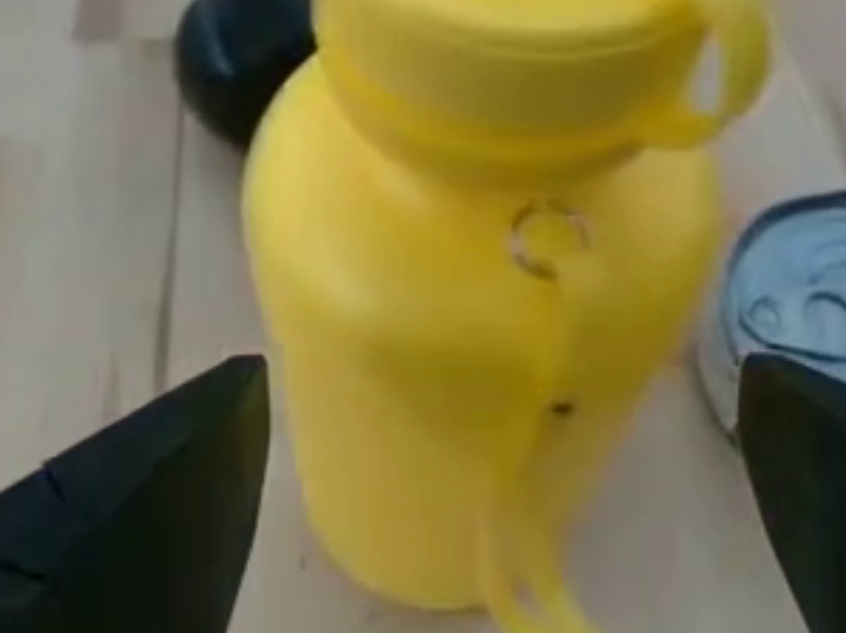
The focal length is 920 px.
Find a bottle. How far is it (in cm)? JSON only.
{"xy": [478, 248], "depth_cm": 11.6}
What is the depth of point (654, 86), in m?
0.097
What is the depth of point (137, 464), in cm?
7.4
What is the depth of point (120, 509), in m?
0.067
